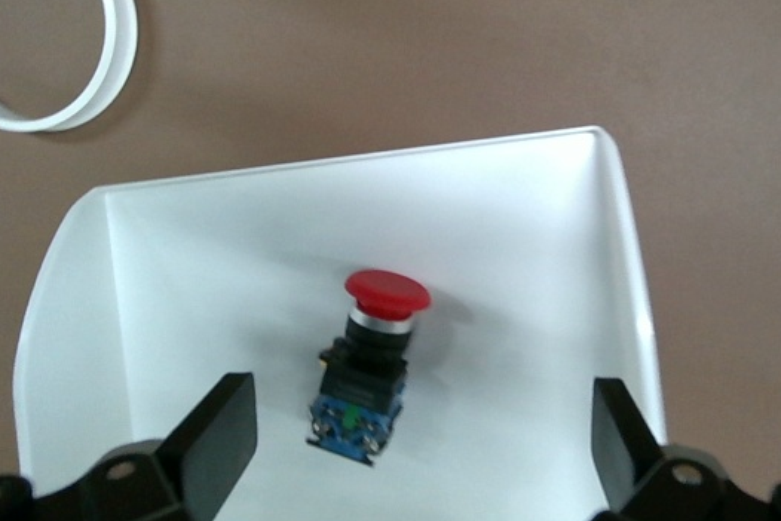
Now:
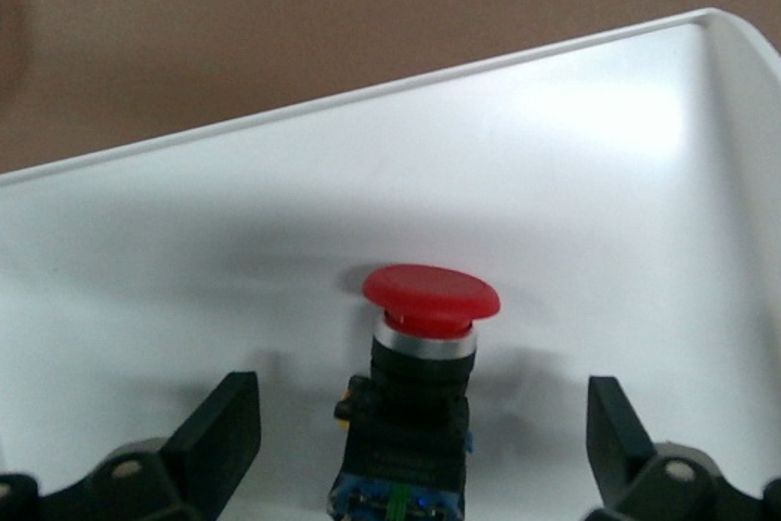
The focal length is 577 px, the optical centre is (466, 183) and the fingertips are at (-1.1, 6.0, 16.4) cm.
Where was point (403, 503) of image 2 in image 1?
[353, 418]
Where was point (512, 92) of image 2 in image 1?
[466, 166]
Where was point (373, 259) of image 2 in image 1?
[358, 263]
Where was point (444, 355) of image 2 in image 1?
[391, 331]
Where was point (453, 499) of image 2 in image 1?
[385, 420]
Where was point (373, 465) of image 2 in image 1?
[338, 391]
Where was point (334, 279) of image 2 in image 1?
[332, 273]
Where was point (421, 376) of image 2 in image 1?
[375, 342]
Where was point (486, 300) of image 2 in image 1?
[422, 298]
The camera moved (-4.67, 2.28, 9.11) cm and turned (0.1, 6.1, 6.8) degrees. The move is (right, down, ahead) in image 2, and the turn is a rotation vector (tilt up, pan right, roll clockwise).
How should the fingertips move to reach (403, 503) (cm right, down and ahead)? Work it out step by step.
In image 1: (353, 418)
Lens distortion: small
Corrected for the turn = (353, 418) rotated by (-0.1, -6.1, -6.8) degrees = (317, 441)
Shift in x = 317 - 403 = -86 px
Pixels from centre = 317 - 466 = -149 px
Depth = (focal length * move right - pixels from centre * move ahead) / shift = (577 * (-4.67) - (-149) * 9.11) / (-86) = (-2694.59 - (-1357.39)) / (-86) = -1337.2 / (-86) = 15.5 cm
Right of the camera = (x - centre x) * depth / focal length = (403 - 466) * 15.5 / 577 = -1.7 cm
Down from the camera = (y - centre y) * depth / focal length = (503 - 183) * 15.5 / 577 = 8.6 cm
From the fingertips = (right, down, depth) - fingertips = (-1.7, 8.6, 15.5) - (-1.1, 6.0, 16.4) = (-0.6, 2.6, -0.9) cm
Is that point where the fingertips would close? no
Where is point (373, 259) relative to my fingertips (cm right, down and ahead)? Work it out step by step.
In image 1: (358, 263)
Lens distortion: small
Corrected for the turn = (358, 263) rotated by (-0.1, -6.1, -6.8) degrees = (304, 282)
Shift in x = 304 - 373 = -69 px
Pixels from centre = 304 - 466 = -162 px
Depth = (focal length * move right - pixels from centre * move ahead) / shift = (577 * (-4.67) - (-162) * 9.11) / (-69) = (-2694.59 - (-1475.82)) / (-69) = -1218.77 / (-69) = 17.7 cm
Right of the camera = (x - centre x) * depth / focal length = (373 - 466) * 17.7 / 577 = -2.9 cm
Down from the camera = (y - centre y) * depth / focal length = (259 - 183) * 17.7 / 577 = 2.3 cm
From the fingertips = (right, down, depth) - fingertips = (-2.9, 2.3, 17.7) - (-1.1, 6.0, 16.4) = (-1.8, -3.7, 1.3) cm
Is that point where the fingertips would close? no
